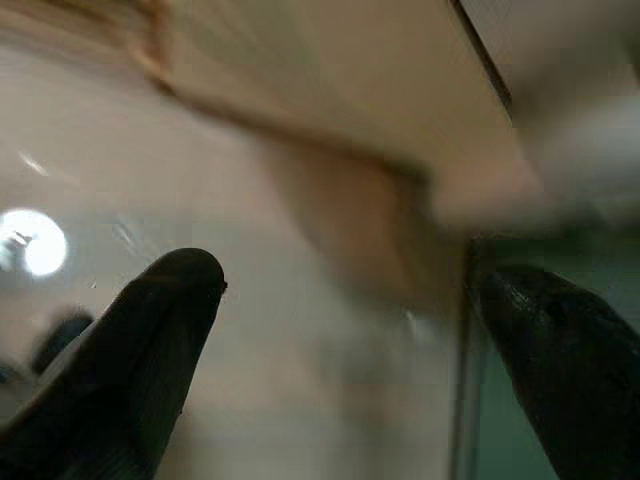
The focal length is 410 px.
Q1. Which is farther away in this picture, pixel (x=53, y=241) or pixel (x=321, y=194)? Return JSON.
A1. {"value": "pixel (x=321, y=194)"}

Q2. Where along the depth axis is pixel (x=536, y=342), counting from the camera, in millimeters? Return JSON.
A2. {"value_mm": 79}

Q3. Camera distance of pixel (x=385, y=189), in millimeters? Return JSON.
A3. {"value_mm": 896}

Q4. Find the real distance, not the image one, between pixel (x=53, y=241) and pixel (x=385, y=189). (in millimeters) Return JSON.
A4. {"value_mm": 627}

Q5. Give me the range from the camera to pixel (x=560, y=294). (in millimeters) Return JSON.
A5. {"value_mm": 76}

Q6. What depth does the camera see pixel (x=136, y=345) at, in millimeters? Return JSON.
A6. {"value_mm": 62}

